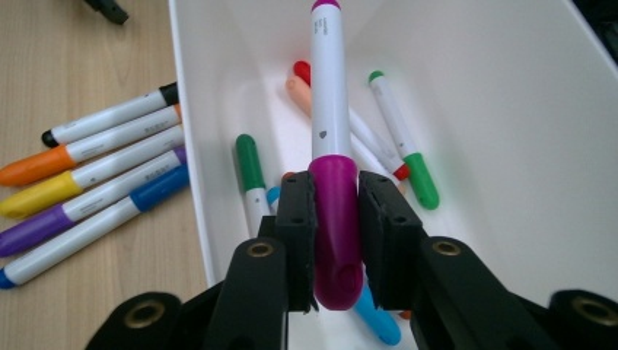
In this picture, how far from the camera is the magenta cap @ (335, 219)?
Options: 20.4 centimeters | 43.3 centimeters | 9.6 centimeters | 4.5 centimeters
9.6 centimeters
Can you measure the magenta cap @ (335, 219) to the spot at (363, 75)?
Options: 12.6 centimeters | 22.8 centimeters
22.8 centimeters
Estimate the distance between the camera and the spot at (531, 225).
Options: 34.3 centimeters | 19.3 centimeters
19.3 centimeters
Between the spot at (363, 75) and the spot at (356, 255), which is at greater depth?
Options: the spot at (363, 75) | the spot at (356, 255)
the spot at (363, 75)
